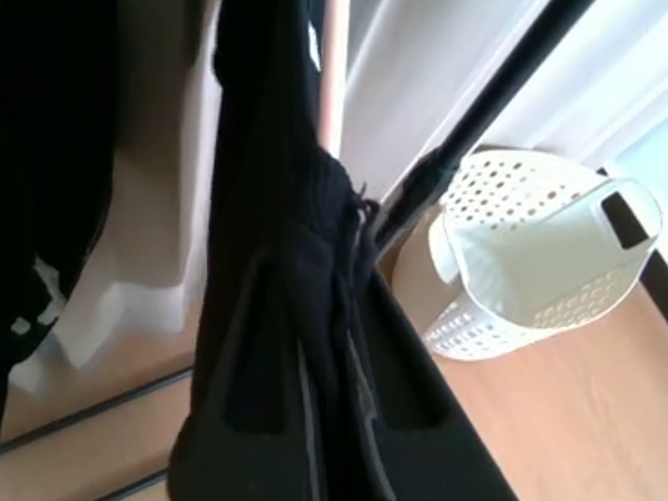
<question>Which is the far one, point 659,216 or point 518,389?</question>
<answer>Point 518,389.</answer>
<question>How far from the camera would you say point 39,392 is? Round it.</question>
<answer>Approximately 107 centimeters.</answer>
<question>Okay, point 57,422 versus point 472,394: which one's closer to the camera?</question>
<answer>Point 57,422.</answer>
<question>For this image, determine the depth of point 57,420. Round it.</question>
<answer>Approximately 106 centimeters.</answer>
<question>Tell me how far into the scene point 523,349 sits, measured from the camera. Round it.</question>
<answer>Approximately 142 centimeters.</answer>
